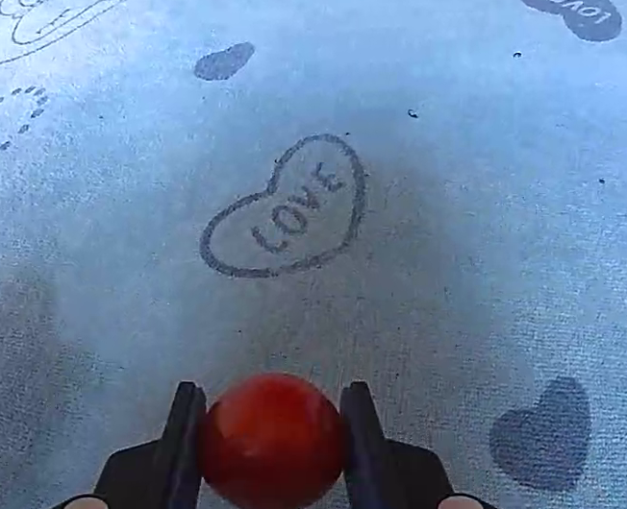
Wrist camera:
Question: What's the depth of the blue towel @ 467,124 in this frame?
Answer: 0.253 m

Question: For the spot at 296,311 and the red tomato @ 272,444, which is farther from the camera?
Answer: the spot at 296,311

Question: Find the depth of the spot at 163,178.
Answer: 0.252 m

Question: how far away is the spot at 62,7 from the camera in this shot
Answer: 0.398 m

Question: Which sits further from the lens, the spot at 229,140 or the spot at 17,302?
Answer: the spot at 229,140

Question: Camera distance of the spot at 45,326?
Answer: 0.204 m

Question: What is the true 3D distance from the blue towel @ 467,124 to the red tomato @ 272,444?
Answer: 0.192 m

